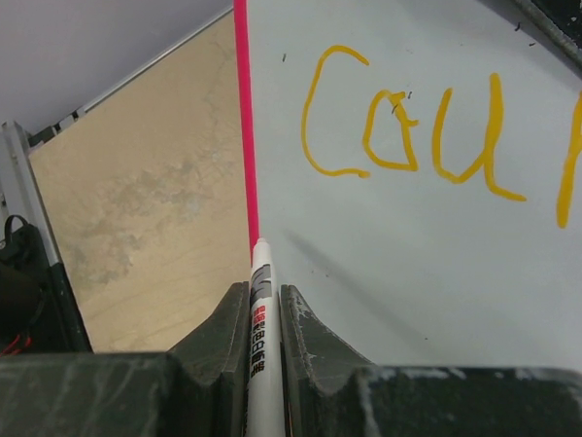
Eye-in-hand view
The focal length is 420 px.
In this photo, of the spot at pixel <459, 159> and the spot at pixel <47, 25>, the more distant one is the spot at pixel <47, 25>.
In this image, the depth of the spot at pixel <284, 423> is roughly 9.0 cm.
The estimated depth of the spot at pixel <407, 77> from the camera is 17.1 cm.
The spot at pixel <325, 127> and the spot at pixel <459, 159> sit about 5.9 cm from each other.
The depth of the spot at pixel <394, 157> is 18.9 cm.
